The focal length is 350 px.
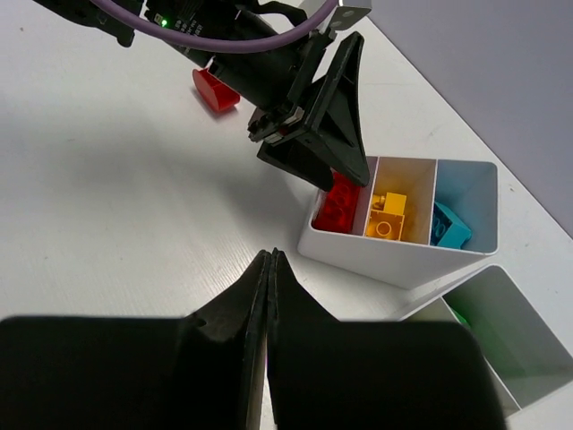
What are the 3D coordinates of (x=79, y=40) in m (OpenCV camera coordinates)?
(-0.284, -0.246, 0.474)

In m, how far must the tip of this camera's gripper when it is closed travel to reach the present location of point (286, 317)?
0.070

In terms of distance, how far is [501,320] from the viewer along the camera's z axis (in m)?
0.289

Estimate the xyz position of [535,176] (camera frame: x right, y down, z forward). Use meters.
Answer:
(0.336, -0.058, 0.467)

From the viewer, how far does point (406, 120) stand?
1.650 ft

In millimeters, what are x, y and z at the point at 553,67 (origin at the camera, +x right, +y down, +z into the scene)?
(306, -175, 397)

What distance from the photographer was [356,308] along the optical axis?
1.238ft

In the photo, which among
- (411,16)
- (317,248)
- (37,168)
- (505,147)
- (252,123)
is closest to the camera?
(252,123)

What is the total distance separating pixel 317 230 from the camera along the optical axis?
1.074 ft

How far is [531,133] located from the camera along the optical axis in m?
0.448

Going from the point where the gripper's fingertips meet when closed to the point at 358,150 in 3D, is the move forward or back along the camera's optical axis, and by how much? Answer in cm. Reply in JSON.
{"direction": "forward", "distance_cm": 14.7}

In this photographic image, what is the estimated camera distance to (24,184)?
378 mm

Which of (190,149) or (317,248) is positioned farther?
(190,149)

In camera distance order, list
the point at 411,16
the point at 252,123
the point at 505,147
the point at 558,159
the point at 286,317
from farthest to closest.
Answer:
the point at 411,16, the point at 505,147, the point at 558,159, the point at 252,123, the point at 286,317

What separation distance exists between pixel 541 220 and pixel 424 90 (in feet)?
0.812

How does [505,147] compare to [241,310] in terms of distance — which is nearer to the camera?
[241,310]

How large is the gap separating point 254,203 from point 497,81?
358 mm

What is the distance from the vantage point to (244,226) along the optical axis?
0.398 m

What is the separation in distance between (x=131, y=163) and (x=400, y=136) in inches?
13.96

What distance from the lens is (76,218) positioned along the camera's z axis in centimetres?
37.2

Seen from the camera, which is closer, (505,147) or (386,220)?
(386,220)

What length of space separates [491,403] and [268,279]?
8.3 cm

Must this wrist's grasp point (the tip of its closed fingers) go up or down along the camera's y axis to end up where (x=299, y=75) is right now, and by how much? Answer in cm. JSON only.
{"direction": "up", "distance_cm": 12.5}

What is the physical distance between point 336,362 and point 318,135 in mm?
239

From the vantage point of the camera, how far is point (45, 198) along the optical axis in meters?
0.375

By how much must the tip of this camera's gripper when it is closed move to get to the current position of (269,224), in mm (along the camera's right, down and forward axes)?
(-14, -12, 254)

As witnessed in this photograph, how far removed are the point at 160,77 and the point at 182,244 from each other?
0.796 feet
